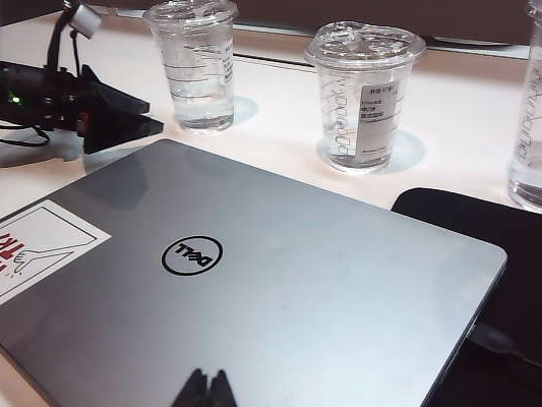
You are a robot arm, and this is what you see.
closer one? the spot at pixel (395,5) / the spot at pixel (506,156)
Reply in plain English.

The closer one is the spot at pixel (506,156).

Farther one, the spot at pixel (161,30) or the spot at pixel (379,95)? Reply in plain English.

The spot at pixel (161,30), by depth.

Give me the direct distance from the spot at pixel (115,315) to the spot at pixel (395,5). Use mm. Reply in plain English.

Around 614 mm.

